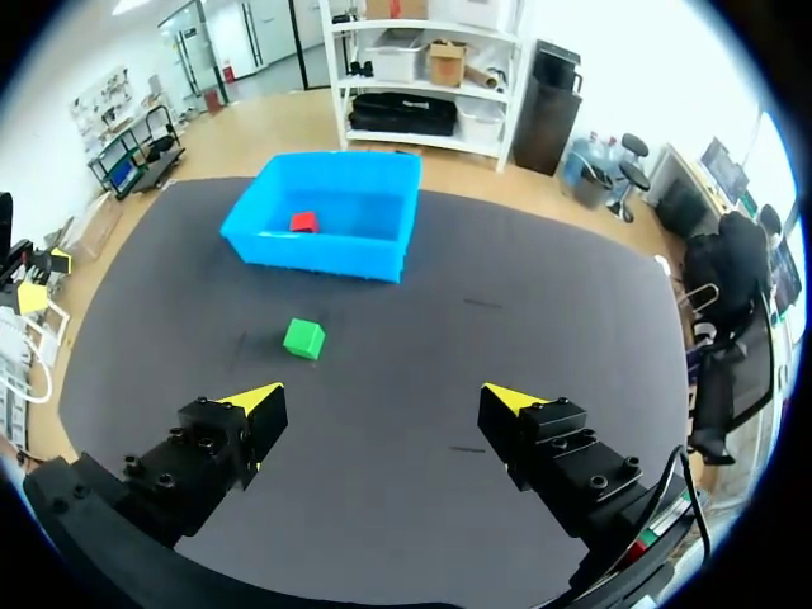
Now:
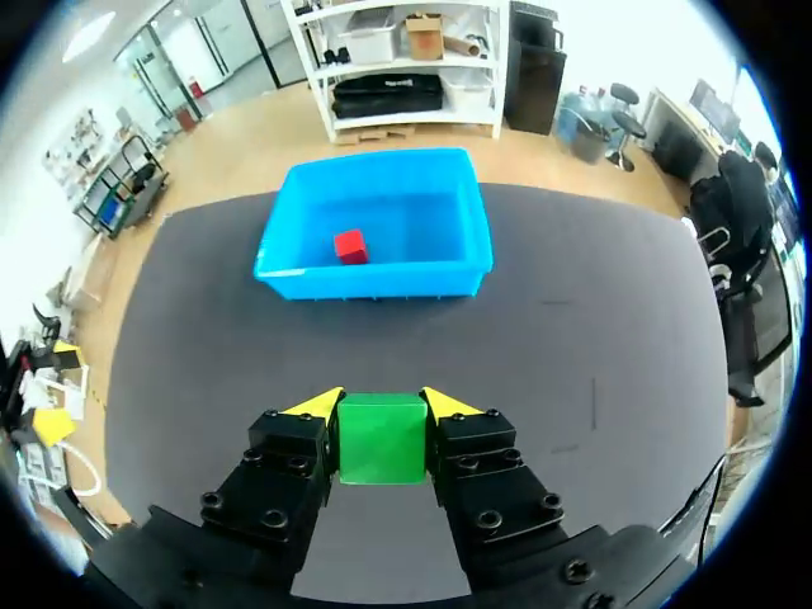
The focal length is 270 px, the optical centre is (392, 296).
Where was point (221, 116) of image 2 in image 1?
[246, 105]
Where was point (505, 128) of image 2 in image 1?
[511, 164]
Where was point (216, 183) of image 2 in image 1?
[227, 168]
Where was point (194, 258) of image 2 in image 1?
[184, 220]
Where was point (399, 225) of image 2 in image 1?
[352, 216]
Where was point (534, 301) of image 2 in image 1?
[459, 297]
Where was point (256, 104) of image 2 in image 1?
[281, 101]
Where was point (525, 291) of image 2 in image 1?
[452, 286]
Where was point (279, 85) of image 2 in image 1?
[307, 87]
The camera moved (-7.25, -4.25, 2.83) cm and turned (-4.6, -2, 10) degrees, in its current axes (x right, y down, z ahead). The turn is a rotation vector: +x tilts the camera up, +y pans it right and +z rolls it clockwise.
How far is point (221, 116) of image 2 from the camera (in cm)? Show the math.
Match in image 1: (246, 105)
Lens distortion: too large to triangulate
Depth ~ 242.8 cm
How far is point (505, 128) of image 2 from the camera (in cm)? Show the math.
Match in image 1: (511, 164)
Lens distortion: too large to triangulate
Depth ~ 147.7 cm
